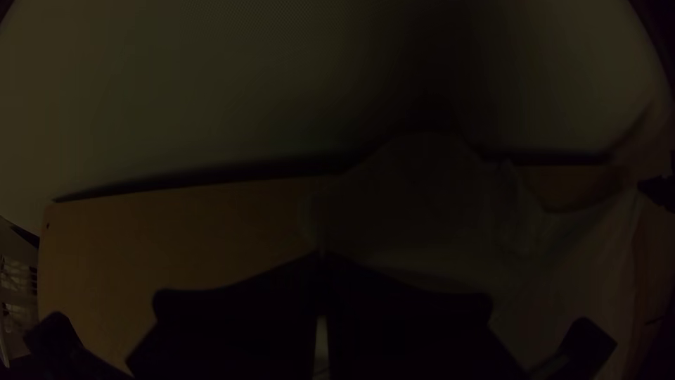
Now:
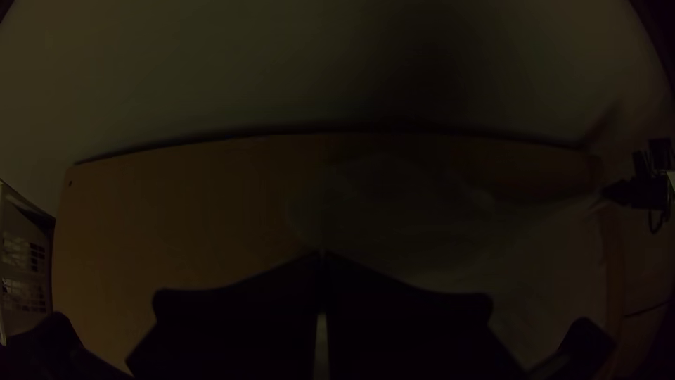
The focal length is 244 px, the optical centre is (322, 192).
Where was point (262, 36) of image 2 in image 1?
[242, 29]
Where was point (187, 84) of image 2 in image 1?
[148, 109]
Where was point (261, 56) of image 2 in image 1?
[245, 62]
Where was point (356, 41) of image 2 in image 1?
[394, 34]
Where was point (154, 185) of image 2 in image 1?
[125, 242]
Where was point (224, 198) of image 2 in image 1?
[208, 270]
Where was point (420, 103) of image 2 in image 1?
[470, 123]
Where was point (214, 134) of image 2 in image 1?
[198, 170]
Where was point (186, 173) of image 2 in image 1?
[160, 230]
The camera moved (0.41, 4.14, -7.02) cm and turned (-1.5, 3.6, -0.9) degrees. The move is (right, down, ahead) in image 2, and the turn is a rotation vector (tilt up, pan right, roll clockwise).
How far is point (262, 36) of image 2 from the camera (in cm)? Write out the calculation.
In image 1: (242, 29)
Lens distortion: too large to triangulate
Estimated depth: about 15.9 cm
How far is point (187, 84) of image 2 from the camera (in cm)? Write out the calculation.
In image 1: (148, 109)
Lens distortion: too large to triangulate
Estimated depth: about 18.5 cm
